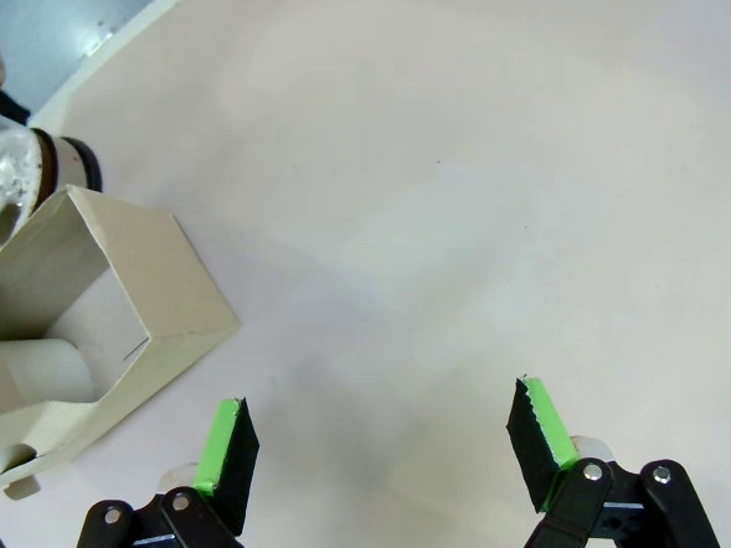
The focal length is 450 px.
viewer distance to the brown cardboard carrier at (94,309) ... 10.3 inches
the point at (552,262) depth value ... 9.1 inches
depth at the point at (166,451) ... 9.7 inches
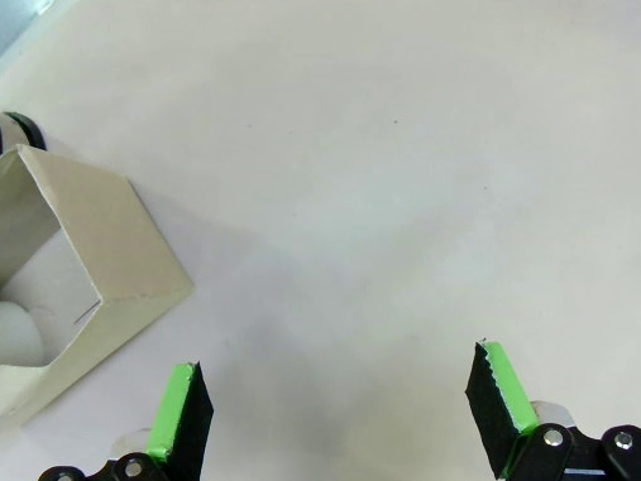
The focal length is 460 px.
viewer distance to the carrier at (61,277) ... 10.2 inches
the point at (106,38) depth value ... 10.7 inches
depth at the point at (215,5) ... 10.3 inches
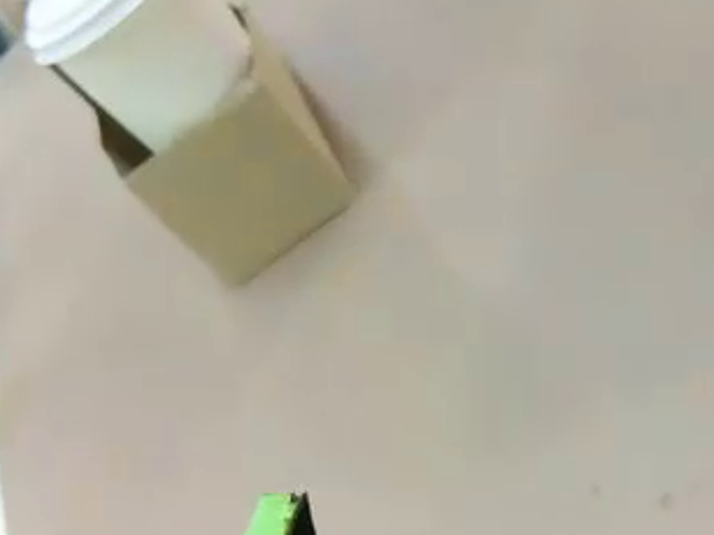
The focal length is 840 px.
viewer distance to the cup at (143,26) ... 13.7 inches
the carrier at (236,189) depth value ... 16.4 inches
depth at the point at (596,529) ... 10.7 inches
